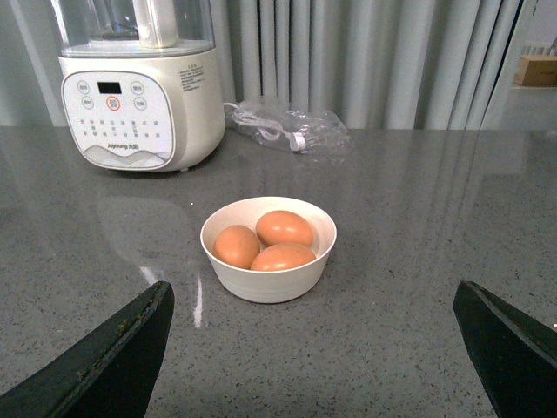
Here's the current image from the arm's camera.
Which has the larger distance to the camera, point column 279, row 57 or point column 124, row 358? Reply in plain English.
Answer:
From the camera's viewpoint, the farther of point column 279, row 57 and point column 124, row 358 is point column 279, row 57.
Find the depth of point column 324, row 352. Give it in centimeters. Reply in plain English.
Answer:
From the lens, point column 324, row 352 is about 24.9 centimeters away.
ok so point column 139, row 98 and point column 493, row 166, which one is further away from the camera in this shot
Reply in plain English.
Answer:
Of point column 139, row 98 and point column 493, row 166, the more distant from the viewpoint is point column 493, row 166.
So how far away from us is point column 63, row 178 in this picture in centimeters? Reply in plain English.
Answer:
Point column 63, row 178 lies at roughly 51.8 centimeters from the camera.
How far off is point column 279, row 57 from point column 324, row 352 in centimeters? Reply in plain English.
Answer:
In the real scene, point column 324, row 352 and point column 279, row 57 are separated by 57.3 centimeters, point to point.
